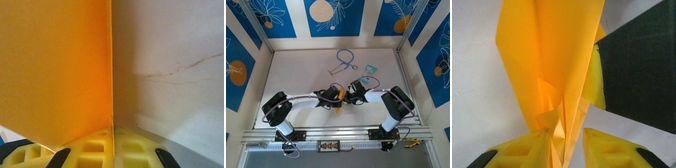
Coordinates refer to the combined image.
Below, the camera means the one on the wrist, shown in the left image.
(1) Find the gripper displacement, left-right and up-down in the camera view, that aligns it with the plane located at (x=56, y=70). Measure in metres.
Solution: 0.028 meters to the left, 0.048 meters up
